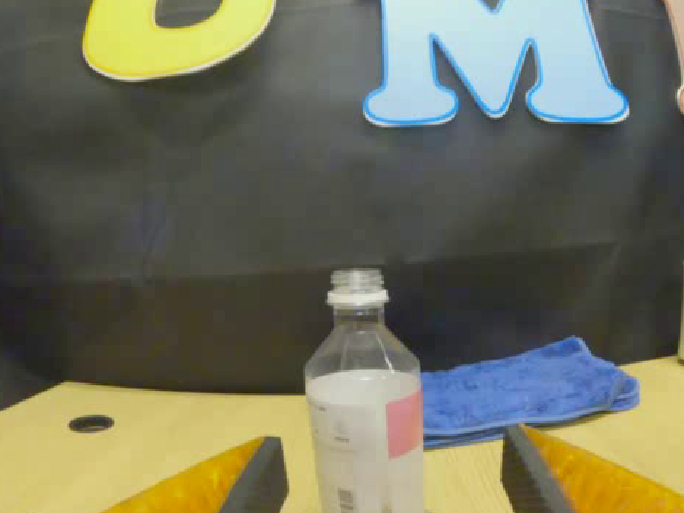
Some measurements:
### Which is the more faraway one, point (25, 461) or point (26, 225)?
point (26, 225)

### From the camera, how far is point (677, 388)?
Looks like 45.4 cm.

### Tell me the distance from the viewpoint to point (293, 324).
Point (293, 324) sits about 58.5 cm away.

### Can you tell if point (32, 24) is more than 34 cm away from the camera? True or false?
True.

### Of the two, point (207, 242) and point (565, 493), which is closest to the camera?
That's point (565, 493).

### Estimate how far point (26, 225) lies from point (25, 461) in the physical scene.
They're about 38.5 cm apart.

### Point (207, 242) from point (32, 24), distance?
~55.8 cm

